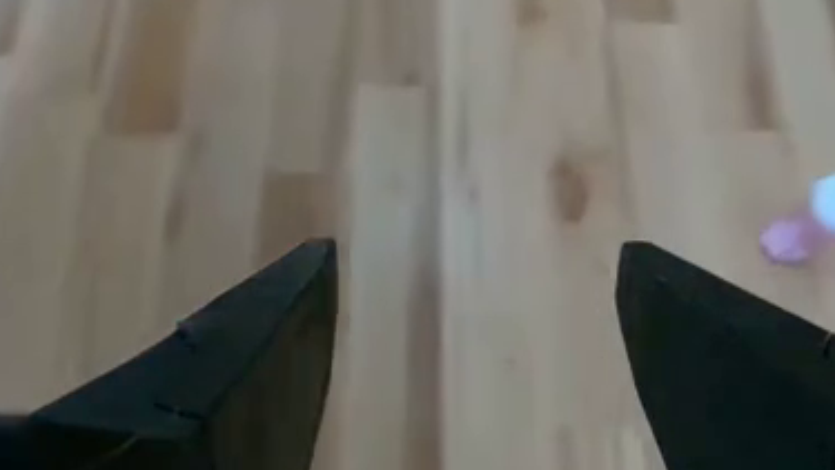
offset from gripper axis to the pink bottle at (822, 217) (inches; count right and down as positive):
6.1, 2.9
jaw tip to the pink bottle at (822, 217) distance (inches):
9.6
